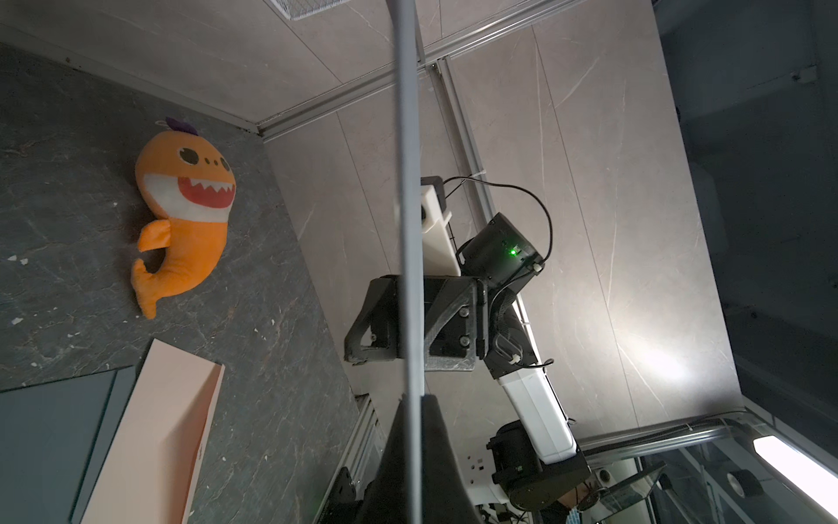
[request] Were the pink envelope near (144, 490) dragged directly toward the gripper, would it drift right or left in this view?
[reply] Right
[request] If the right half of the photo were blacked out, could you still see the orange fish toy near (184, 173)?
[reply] Yes
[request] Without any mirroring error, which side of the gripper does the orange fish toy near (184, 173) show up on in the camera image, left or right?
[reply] Left
